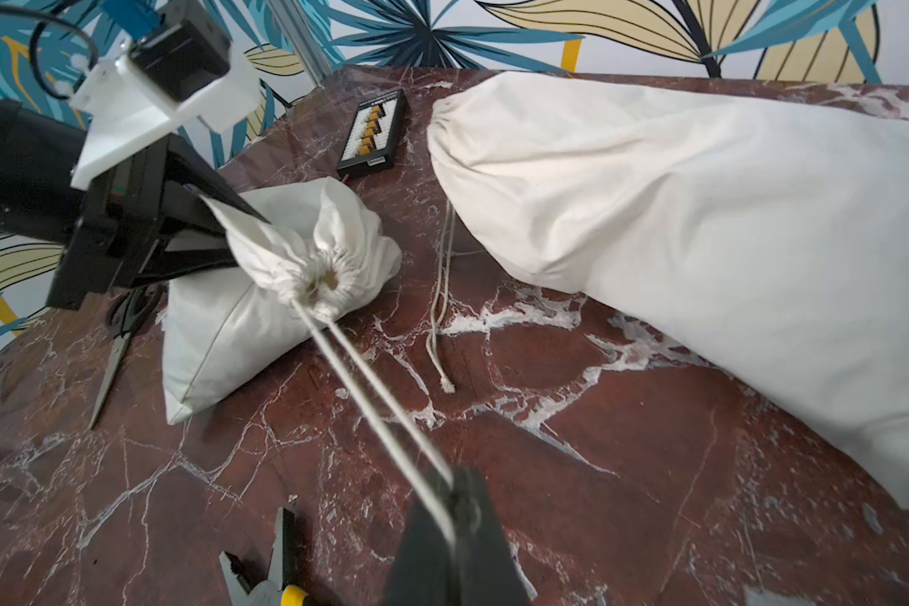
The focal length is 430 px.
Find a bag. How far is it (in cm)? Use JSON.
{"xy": [322, 257], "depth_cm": 27.3}
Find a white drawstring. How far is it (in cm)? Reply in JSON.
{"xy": [441, 299], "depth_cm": 33.8}
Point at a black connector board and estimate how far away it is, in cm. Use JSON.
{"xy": [373, 137], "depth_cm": 51.7}
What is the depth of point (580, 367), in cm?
26.4
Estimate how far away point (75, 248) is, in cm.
19.7
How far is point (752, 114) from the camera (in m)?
0.20
